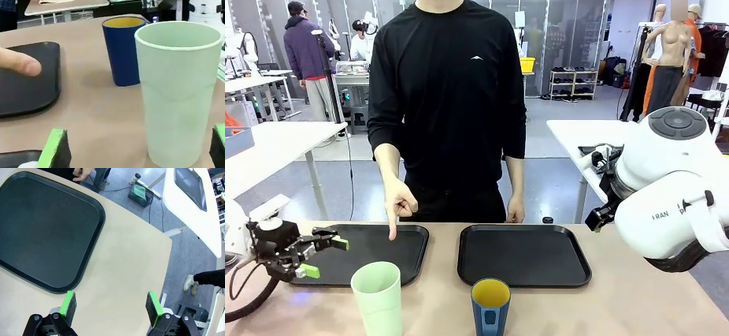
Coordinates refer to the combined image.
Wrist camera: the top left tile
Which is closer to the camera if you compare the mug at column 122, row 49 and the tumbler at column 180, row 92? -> The tumbler is nearer the lens.
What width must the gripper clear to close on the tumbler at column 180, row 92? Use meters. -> Best guess: 0.073 meters.
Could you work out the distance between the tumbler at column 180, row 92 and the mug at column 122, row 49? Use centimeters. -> The distance is about 22.6 centimeters.
